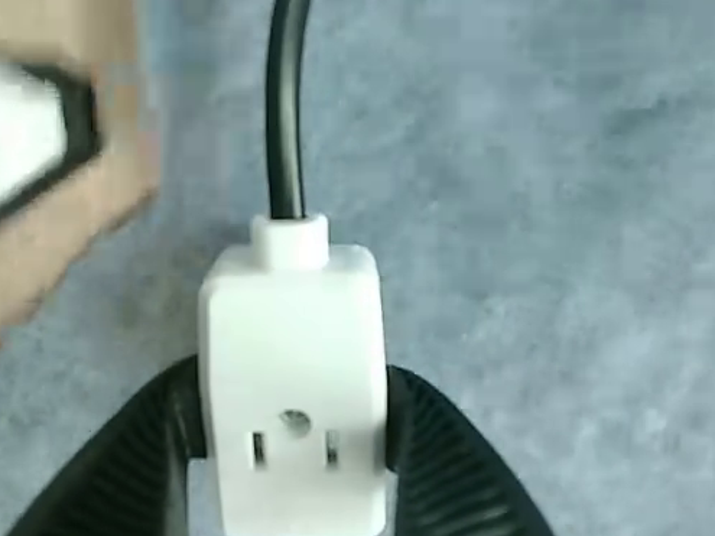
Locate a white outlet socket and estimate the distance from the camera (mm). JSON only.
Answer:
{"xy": [295, 386], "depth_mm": 110}

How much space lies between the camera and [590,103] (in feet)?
0.43

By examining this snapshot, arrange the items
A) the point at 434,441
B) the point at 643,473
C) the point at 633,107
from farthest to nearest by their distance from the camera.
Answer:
the point at 643,473
the point at 633,107
the point at 434,441

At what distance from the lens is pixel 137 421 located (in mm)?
106

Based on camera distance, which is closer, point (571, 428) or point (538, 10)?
point (538, 10)

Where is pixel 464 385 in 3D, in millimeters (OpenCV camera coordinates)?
(24, 27, 151)

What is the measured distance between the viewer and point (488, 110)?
4.95 inches

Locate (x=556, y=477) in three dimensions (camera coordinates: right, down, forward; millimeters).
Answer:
(48, 51, 161)

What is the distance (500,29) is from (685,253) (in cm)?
6.2

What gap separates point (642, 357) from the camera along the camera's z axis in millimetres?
151

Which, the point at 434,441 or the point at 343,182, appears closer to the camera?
the point at 434,441

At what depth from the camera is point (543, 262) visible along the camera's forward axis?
14.0 centimetres

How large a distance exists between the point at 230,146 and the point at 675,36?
0.09 m

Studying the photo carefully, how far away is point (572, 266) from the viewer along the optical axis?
0.14m

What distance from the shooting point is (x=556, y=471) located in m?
0.16

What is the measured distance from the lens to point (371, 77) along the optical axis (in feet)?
0.40

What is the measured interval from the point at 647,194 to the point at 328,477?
0.283ft

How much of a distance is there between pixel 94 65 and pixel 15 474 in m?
0.10
